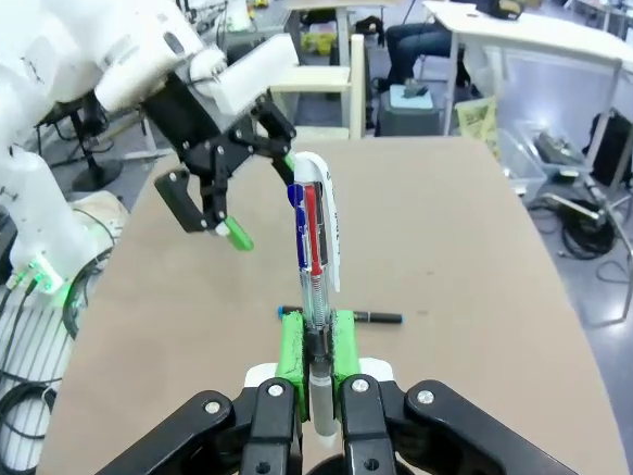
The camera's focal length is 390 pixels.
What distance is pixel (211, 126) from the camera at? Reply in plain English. The camera depth at pixel (211, 126) is 301 mm.
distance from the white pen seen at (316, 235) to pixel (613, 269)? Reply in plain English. The white pen seen at (316, 235) and pixel (613, 269) sit about 1914 mm from each other.
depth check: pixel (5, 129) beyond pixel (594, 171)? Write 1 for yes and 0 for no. 0
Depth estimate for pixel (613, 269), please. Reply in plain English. The picture puts pixel (613, 269) at a depth of 1448 mm.
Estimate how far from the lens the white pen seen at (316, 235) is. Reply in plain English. The camera depth at the white pen seen at (316, 235) is 123 mm.
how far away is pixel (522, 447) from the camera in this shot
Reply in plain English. Seen from the camera, pixel (522, 447) lies at a depth of 68 mm.
